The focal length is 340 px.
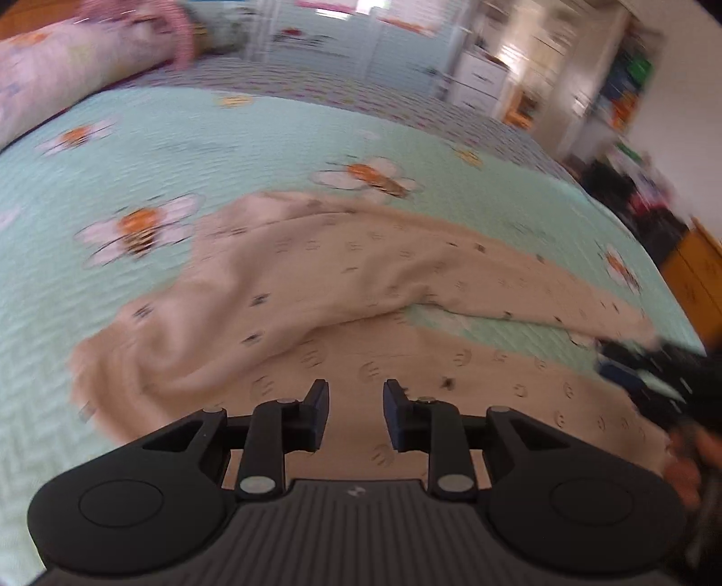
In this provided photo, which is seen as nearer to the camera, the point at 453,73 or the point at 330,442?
the point at 330,442

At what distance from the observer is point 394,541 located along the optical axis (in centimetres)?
4.7

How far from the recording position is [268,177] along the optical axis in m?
0.436

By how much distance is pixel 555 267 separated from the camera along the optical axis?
0.480 metres

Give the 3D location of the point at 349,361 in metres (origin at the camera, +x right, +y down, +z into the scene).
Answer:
(-0.005, 0.044, 0.263)

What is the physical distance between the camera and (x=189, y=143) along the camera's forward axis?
1.531 feet

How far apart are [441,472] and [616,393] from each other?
40.5 cm

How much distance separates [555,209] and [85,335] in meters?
0.893

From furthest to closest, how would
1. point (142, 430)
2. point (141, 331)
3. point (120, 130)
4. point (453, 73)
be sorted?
1. point (453, 73)
2. point (120, 130)
3. point (141, 331)
4. point (142, 430)

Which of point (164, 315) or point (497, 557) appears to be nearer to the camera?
point (497, 557)

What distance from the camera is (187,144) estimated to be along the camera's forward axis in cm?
46.6

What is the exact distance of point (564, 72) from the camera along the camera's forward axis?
6.734ft

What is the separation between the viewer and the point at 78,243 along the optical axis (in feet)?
0.889

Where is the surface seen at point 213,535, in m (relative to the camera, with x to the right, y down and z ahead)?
(-0.025, 0.040, 0.045)

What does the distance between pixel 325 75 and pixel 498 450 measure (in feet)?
4.752

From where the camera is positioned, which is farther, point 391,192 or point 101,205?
point 391,192

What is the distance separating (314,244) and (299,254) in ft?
0.079

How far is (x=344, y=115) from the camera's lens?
0.729m

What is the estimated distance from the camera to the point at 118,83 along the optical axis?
26.88 inches

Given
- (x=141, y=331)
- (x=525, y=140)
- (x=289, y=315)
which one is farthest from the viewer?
(x=525, y=140)

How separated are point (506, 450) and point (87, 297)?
329 millimetres

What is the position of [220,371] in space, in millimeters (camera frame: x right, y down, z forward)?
(-96, 47, 222)

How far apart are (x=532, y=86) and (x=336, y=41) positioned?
128.38 inches
